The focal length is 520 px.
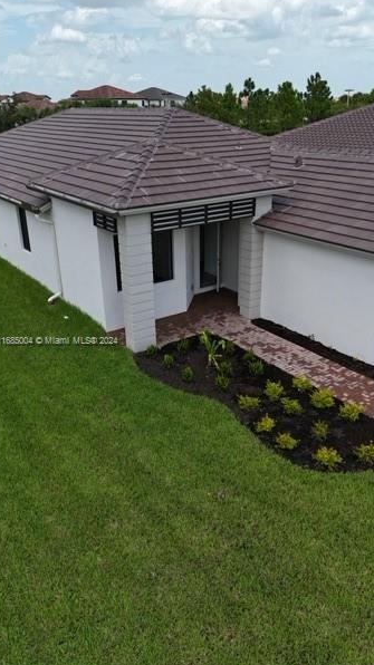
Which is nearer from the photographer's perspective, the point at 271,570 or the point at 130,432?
the point at 271,570

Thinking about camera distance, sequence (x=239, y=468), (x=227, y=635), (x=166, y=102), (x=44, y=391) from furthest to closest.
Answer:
(x=166, y=102)
(x=44, y=391)
(x=239, y=468)
(x=227, y=635)

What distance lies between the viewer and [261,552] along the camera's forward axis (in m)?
6.13

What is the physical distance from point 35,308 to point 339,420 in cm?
834

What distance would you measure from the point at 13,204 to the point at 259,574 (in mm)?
13087

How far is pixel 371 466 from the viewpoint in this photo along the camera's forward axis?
747 cm

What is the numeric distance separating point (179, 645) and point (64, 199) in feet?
29.9

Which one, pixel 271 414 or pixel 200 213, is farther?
pixel 200 213

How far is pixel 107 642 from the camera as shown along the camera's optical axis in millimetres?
5172

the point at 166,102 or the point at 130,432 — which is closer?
the point at 130,432

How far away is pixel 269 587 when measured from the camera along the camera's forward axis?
224 inches

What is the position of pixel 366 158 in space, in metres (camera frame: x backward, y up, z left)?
(-12.68, 4.21, -4.37)

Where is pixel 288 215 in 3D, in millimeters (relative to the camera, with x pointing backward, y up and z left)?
(-11467, 2562, -2233)

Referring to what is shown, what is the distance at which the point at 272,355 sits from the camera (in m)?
10.8

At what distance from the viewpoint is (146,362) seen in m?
10.6

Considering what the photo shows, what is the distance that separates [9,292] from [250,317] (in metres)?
6.84

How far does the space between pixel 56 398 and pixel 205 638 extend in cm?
522

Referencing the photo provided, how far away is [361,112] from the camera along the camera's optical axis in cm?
2472

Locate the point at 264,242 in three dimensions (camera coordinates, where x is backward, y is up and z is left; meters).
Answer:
(-12.01, 2.07, -1.77)

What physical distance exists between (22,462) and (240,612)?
3.92 meters

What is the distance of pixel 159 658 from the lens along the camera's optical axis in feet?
16.4

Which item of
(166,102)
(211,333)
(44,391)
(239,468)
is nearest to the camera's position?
(239,468)

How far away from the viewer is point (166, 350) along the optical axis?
11.0m
